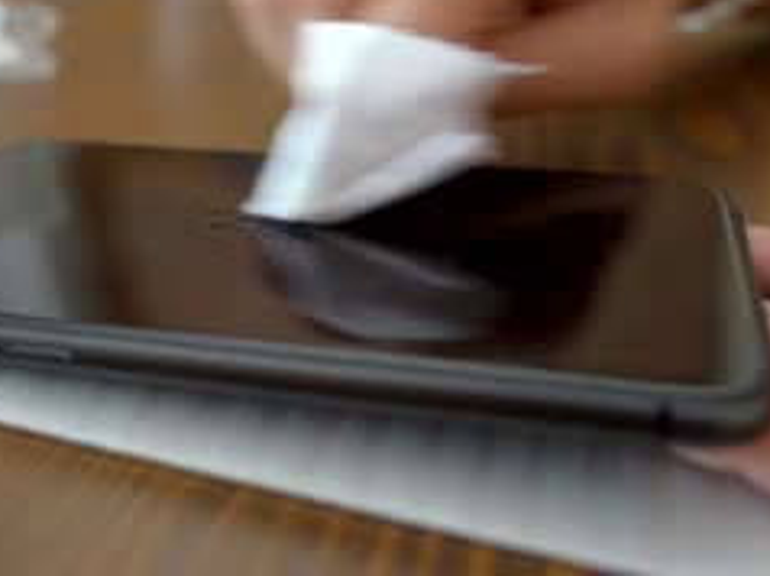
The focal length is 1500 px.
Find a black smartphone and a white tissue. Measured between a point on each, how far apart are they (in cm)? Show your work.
Black smartphone: pixel (331, 289), depth ~ 22.2 cm
White tissue: pixel (376, 121), depth ~ 24.8 cm
Difference across the image ~ 2.6 cm
Depth difference = 24.8 - 22.2 = 2.6 cm
Straight-line distance = sqrt(difference across the image**2 + depth difference**2) = sqrt(2.6**2 + 2.6**2) = 3.7 cm
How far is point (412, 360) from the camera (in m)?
0.200
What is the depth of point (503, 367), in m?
0.198
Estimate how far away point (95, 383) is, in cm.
21.8
